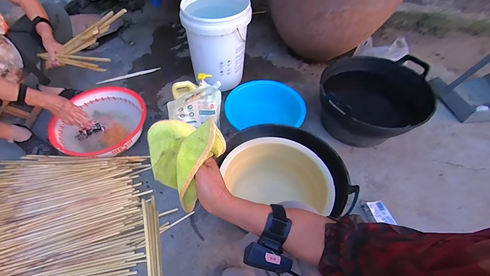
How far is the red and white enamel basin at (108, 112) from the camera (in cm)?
102.0
